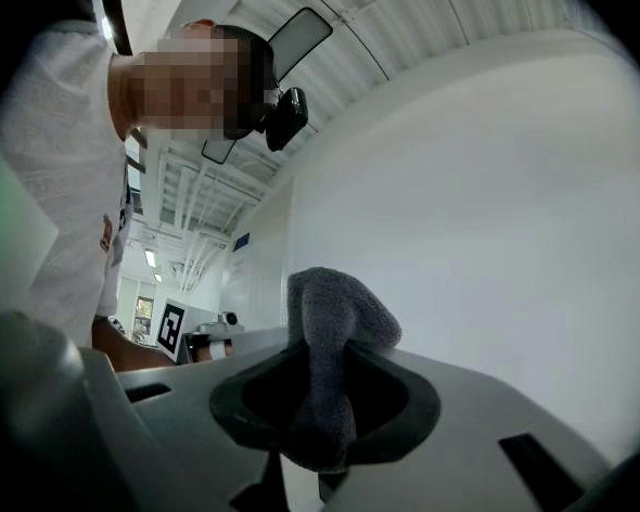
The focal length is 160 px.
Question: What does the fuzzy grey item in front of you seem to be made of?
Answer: It seems to be made of a soft, fluffy fabric such as terry or microfibre.

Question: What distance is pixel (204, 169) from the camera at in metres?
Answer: 1.14 m

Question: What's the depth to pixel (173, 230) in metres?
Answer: 1.77 m

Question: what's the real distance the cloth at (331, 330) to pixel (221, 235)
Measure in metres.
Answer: 2.31 m

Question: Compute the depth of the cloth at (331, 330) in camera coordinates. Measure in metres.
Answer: 0.09 m

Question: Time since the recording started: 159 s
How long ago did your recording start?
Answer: Your recording started 159 seconds ago.

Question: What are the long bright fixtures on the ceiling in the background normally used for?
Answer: Lighting the room

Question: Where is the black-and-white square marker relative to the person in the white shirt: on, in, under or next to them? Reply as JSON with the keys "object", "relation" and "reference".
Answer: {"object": "black-and-white square marker", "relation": "next to", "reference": "person in the white shirt"}

